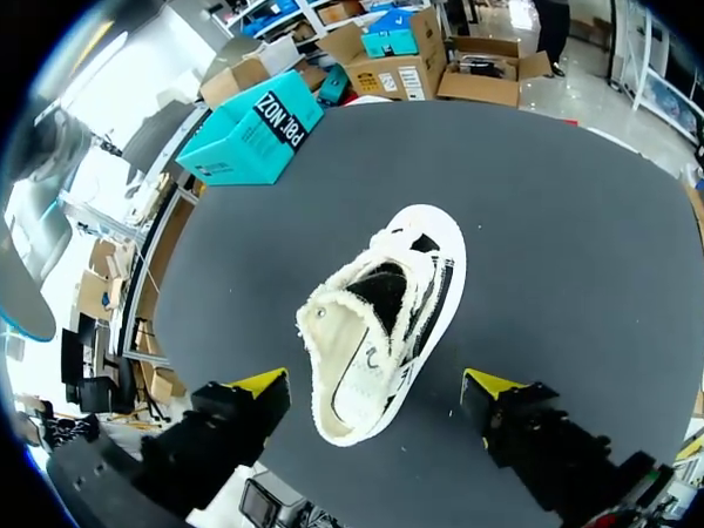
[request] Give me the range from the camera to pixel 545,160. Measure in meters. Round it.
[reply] Estimated at 0.25 m.
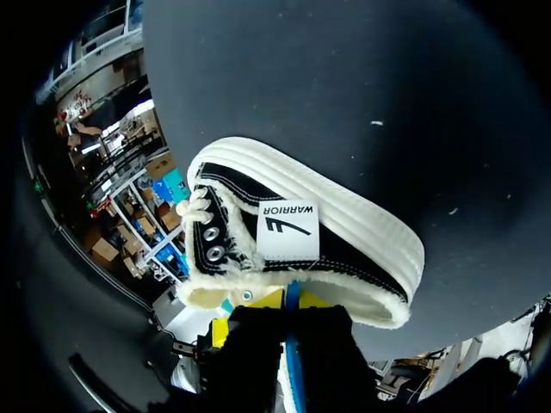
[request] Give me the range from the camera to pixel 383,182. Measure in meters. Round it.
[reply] Estimated at 0.10 m.
